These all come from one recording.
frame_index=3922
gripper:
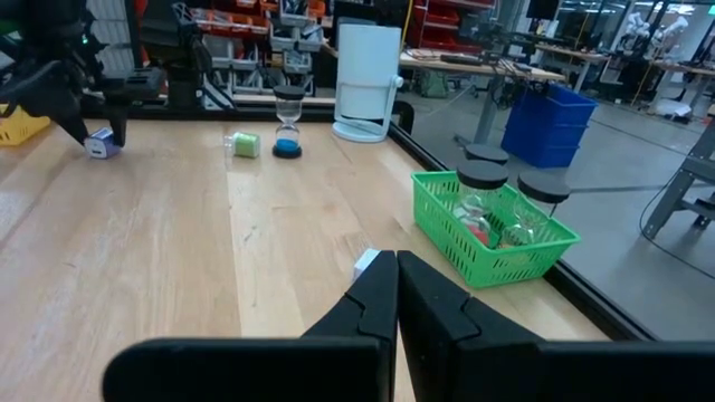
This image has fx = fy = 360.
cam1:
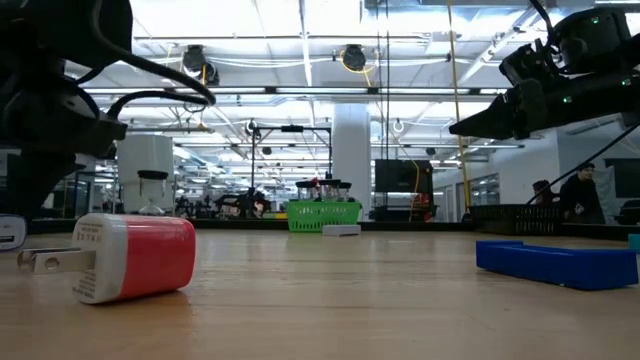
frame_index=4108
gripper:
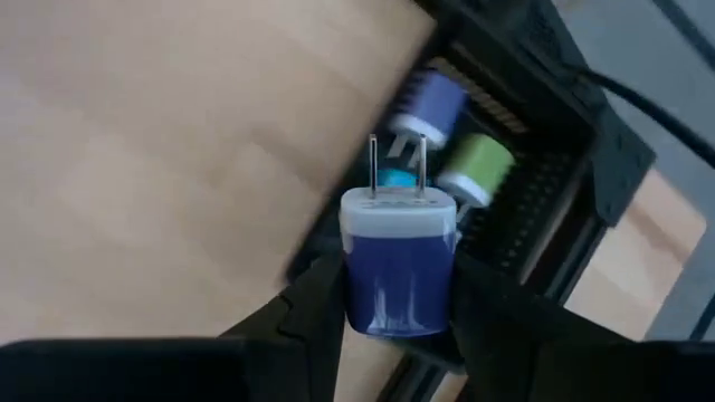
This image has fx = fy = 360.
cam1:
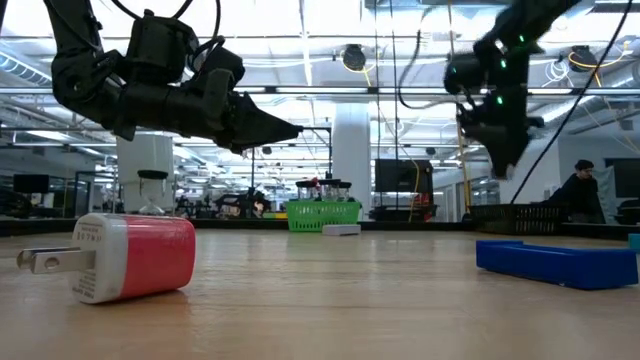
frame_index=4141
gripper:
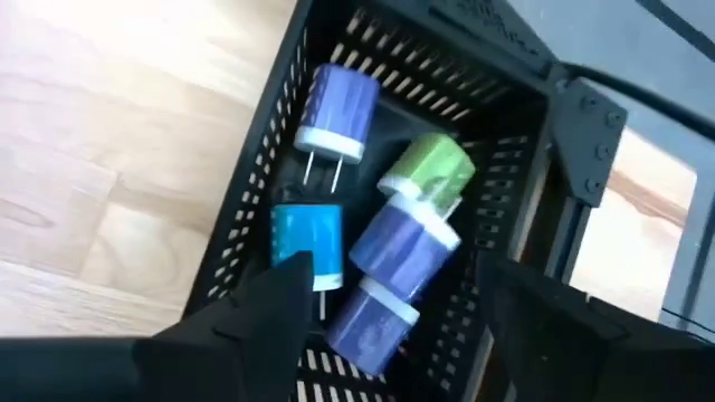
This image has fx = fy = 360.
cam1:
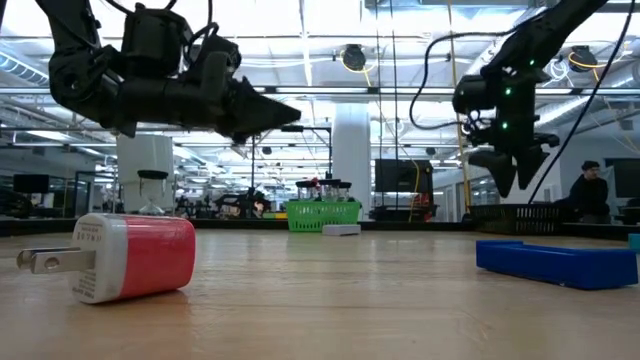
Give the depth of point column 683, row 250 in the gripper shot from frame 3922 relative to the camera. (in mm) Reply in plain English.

It's roughly 2000 mm from the lens.

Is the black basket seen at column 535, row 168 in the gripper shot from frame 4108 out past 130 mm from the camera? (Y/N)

Y

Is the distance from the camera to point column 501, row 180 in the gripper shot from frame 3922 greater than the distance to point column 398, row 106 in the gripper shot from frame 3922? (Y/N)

N

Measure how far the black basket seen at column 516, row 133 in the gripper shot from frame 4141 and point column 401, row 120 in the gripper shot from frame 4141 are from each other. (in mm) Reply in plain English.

They're about 57 mm apart.

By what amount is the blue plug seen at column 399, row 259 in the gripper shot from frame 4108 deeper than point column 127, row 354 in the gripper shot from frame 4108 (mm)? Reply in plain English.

My estimate is 51 mm.

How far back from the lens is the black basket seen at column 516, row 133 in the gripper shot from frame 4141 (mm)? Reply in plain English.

I'd estimate 165 mm.

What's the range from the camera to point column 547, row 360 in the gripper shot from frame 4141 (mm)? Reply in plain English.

Roughly 72 mm from the viewpoint.

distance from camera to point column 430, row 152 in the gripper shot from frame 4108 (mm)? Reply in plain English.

213 mm, roughly.

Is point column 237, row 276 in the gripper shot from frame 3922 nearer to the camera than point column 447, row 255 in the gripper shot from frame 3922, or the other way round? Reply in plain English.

Closer: point column 237, row 276 in the gripper shot from frame 3922

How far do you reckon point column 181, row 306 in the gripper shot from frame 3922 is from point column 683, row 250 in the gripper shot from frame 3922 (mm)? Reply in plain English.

Somewhere around 2593 mm.

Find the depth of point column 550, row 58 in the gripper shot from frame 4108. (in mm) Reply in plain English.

I'd say 204 mm.

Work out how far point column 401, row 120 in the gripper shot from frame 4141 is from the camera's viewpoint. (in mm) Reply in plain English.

Roughly 190 mm.

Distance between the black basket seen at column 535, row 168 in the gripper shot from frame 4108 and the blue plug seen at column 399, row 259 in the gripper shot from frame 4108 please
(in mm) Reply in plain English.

I get 164 mm.

